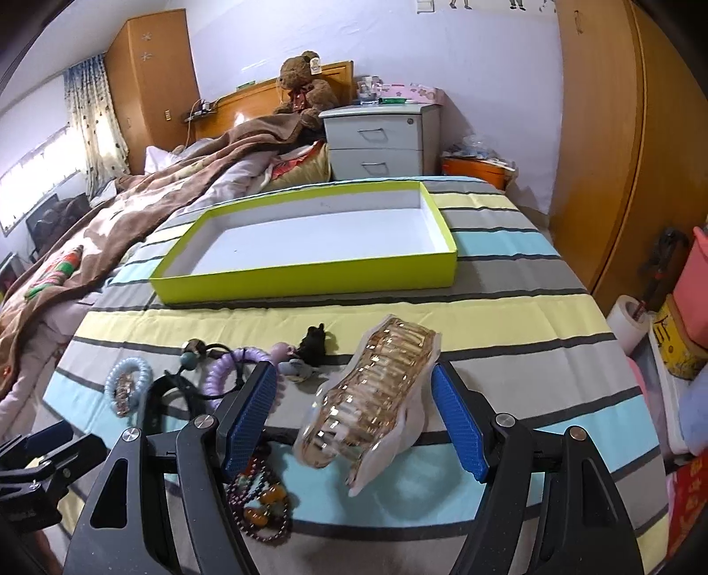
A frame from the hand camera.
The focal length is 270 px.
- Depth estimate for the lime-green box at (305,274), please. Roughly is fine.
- 20 centimeters.
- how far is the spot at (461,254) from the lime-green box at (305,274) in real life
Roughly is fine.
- 14 centimeters.
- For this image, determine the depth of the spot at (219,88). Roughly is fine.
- 144 centimeters.
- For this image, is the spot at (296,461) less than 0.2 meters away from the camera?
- Yes.
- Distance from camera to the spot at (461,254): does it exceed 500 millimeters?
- No.
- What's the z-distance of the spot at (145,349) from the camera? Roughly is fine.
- 19 centimeters.
